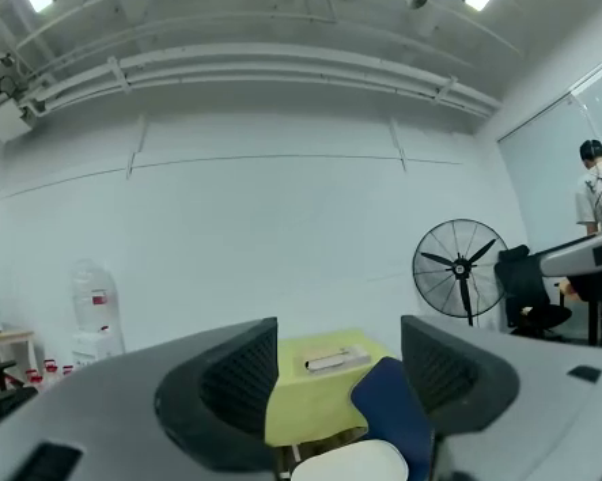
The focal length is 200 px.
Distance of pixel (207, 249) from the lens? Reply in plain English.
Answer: Pixel (207, 249) has a depth from the camera of 1.61 m.
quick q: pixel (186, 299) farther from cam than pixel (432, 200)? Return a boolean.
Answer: false
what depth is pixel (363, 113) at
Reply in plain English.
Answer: Measured from the camera, pixel (363, 113) is 1.97 m away.
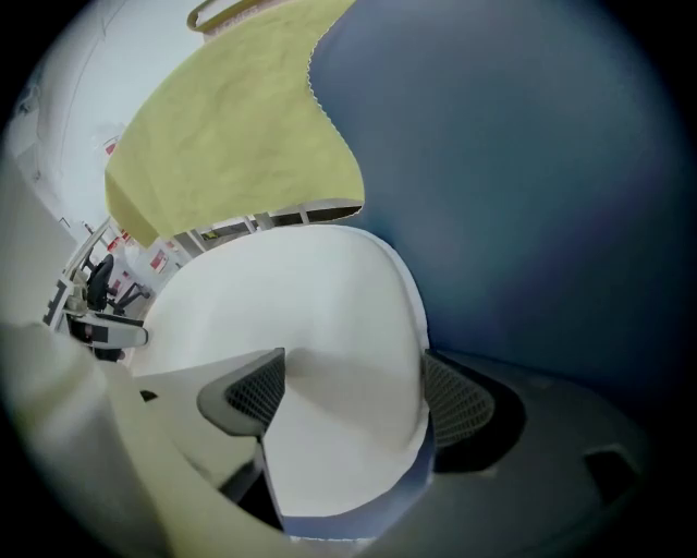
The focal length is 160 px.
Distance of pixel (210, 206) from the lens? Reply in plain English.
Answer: Pixel (210, 206) has a depth from the camera of 0.30 m.
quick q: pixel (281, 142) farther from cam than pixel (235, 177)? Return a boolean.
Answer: false
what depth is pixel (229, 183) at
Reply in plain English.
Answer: Measured from the camera, pixel (229, 183) is 0.26 m away.
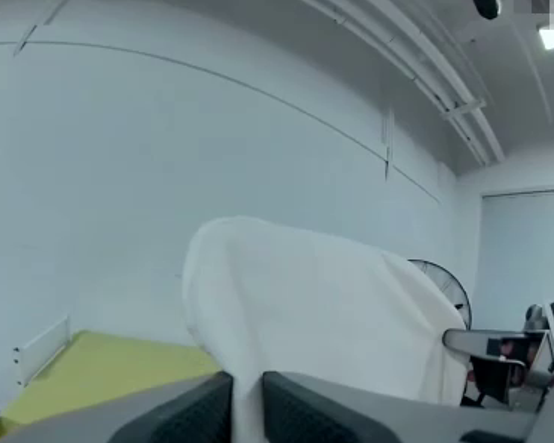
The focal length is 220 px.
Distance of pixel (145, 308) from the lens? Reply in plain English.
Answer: Pixel (145, 308) has a depth from the camera of 0.92 m.
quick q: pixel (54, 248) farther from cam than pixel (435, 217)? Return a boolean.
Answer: false
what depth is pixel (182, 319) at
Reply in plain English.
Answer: Measured from the camera, pixel (182, 319) is 0.99 m away.
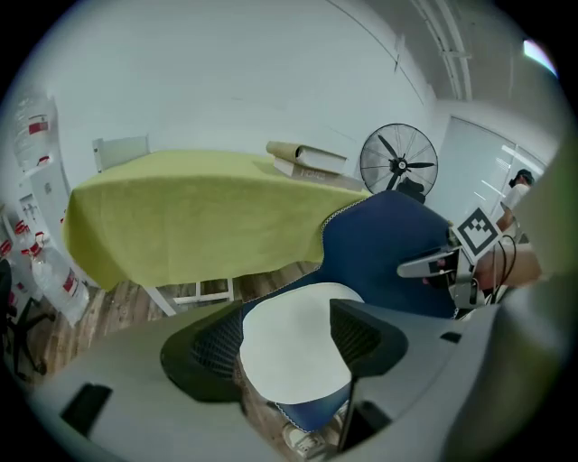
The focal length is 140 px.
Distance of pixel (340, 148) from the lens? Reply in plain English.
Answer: Pixel (340, 148) has a depth from the camera of 1.07 m.
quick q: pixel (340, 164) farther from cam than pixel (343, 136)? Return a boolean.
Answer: false
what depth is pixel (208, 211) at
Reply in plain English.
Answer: Measured from the camera, pixel (208, 211) is 0.27 m away.
